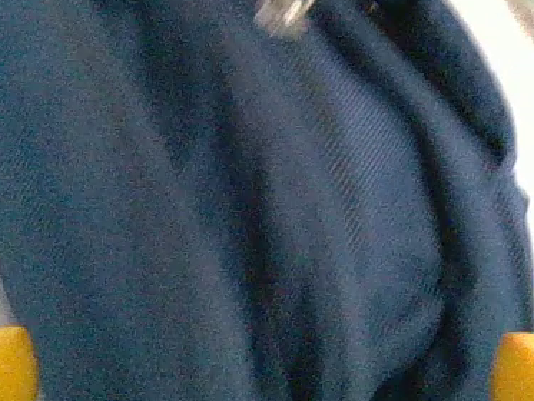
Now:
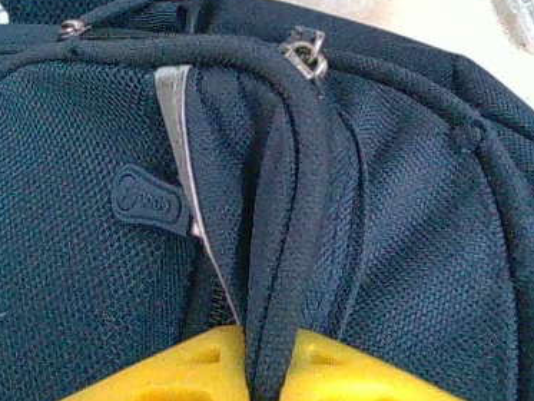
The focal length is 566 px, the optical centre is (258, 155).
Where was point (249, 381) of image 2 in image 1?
on the gripper
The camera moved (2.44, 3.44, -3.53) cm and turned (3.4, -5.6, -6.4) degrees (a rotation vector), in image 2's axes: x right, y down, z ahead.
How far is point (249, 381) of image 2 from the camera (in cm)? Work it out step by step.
Same point in image 1: it moves with the camera, so can't triangulate
Depth by eye ≈ 7.4 cm
